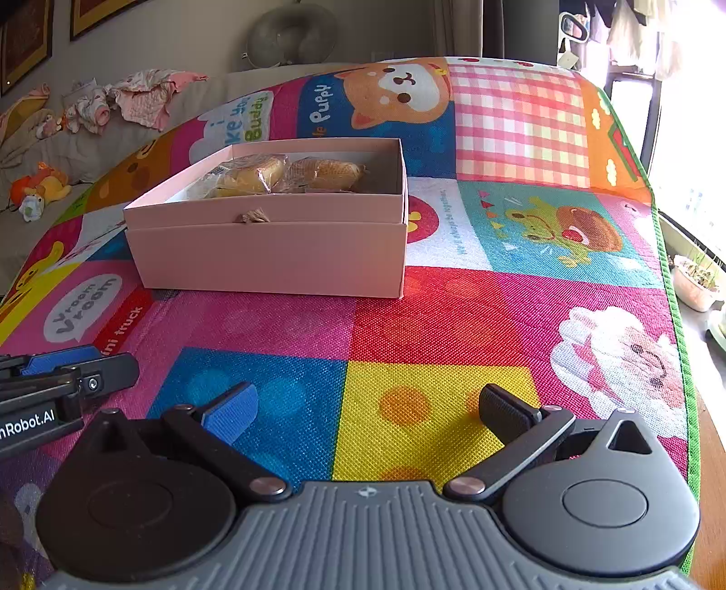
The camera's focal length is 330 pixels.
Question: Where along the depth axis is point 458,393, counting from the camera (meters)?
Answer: Point 458,393 sits about 0.160 m away.

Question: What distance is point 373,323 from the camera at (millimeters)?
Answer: Around 200 mm.

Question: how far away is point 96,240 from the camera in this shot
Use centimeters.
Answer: It's roughly 32.8 cm from the lens.

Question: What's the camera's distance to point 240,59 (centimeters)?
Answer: Somewhere near 92.3 cm.

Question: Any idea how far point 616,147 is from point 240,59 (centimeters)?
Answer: Around 120.0 cm.

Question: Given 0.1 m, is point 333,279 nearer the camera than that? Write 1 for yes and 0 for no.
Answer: 0

